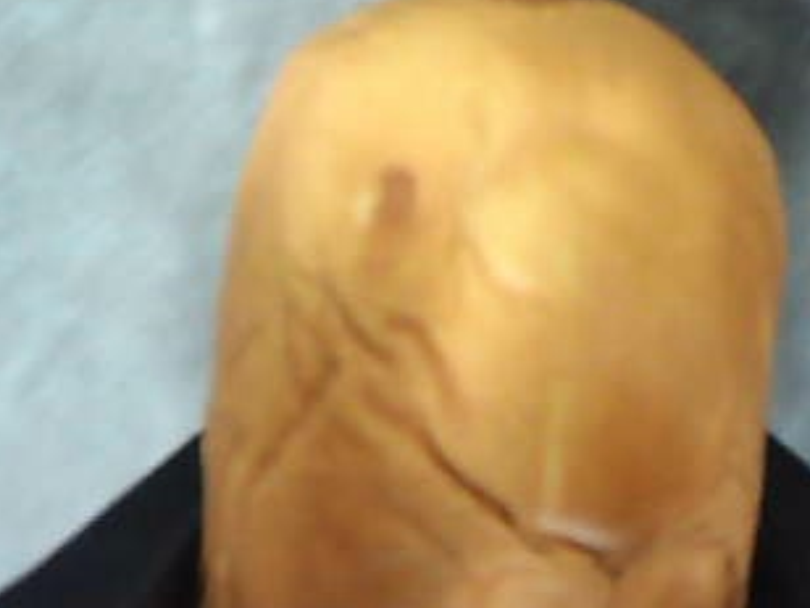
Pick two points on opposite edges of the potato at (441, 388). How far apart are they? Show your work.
Actual size ≈ 3.9 cm
Edges: (217, 364), (763, 424)
Apparent size = sqrt((763 - 217)^2 + (424 - 364)^2) = 549 px
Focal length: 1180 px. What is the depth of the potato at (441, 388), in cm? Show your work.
Distance from the camera = focal length * actual size / apparent size = 1180 * 3.9 / 549 = 8.4 cm
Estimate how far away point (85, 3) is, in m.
0.134
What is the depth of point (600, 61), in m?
0.088
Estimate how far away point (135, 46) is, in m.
0.134
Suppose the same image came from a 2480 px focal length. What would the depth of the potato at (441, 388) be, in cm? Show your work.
Distance from the camera = focal length * actual size / apparent size = 2480 * 3.9 / 549 = 17.6 cm
